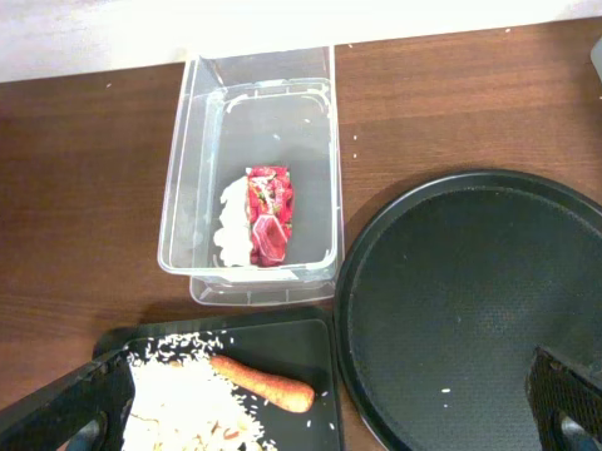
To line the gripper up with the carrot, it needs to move 7 cm left.
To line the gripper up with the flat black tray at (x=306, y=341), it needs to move 3 cm left.
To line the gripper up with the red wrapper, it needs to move 8 cm left.
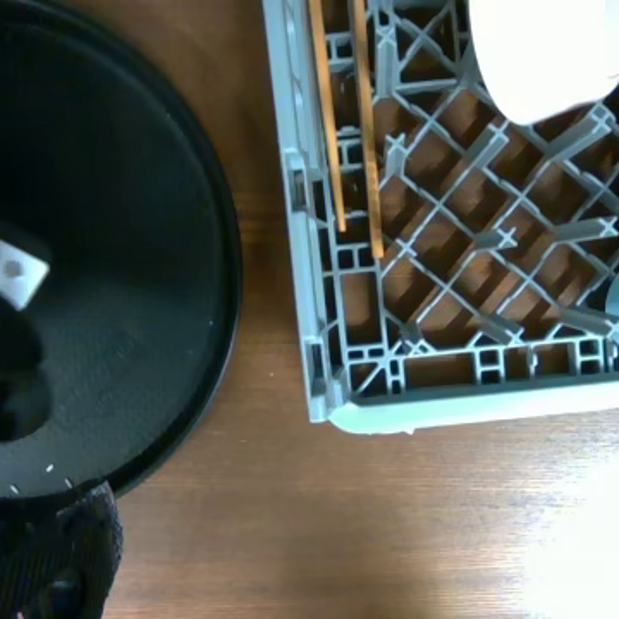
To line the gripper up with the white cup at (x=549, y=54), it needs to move 8 cm right.
